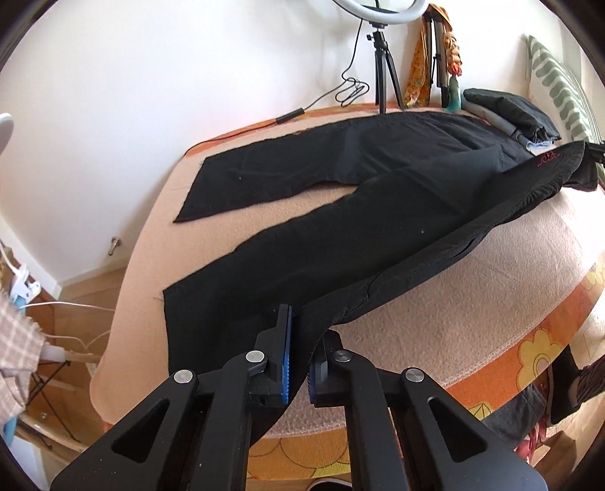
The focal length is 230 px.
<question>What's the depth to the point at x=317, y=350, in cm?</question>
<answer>8.5</answer>
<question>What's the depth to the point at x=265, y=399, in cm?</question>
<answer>6.4</answer>
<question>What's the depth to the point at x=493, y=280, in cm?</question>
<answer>14.7</answer>
